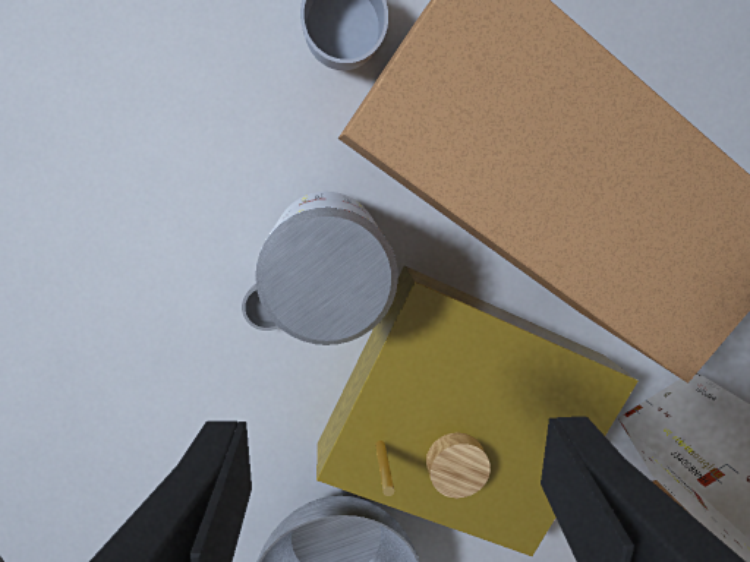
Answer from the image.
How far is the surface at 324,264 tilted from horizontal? 0 degrees
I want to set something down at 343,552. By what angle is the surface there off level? 0 degrees
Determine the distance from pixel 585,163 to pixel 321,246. 0.133 metres
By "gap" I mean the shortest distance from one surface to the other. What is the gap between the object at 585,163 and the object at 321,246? 0.027 metres
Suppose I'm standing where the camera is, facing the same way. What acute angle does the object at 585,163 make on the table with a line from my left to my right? 35 degrees
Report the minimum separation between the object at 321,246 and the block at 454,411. 0.021 metres
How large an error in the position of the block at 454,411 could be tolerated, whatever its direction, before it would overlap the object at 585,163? 0.022 metres
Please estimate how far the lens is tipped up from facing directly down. 15 degrees
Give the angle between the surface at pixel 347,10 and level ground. 0 degrees
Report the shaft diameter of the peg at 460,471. 0.041 metres
